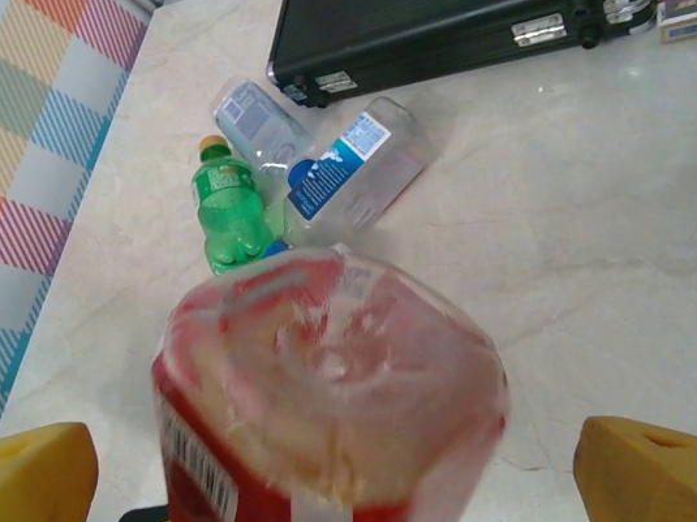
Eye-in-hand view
[request] How far to the left or right of where the gripper is pointing is the green bottle? No need to be exact.
[reply] Left by 8cm
[request] The green bottle: still ahead of the fingertips after they advance 20cm in the direction they face? True or false?
[reply] True
